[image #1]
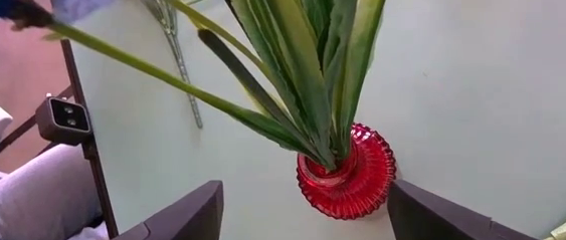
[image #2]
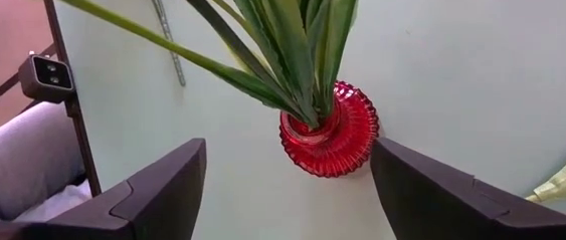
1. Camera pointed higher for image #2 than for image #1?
no
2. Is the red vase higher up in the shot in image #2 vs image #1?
yes
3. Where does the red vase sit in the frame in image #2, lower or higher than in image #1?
higher
